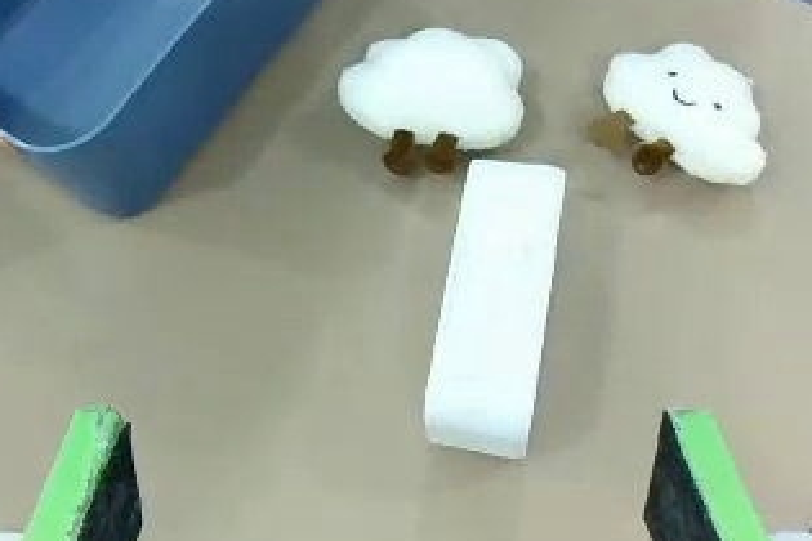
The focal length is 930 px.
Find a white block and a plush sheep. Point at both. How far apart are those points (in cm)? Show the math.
White block: at (498, 289), depth ≈ 41.4 cm
Plush sheep: at (434, 88), depth ≈ 50.2 cm
Offset across the image ≈ 10.2 cm
Depth offset = 50.2 - 41.4 = 8.8 cm
Distance = √(offset across the image² + depth offset²) = √(10.2² + 8.8²) = 13.5 cm
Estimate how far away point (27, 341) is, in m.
0.51
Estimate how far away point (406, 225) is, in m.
0.51
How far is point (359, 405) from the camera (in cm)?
46.8
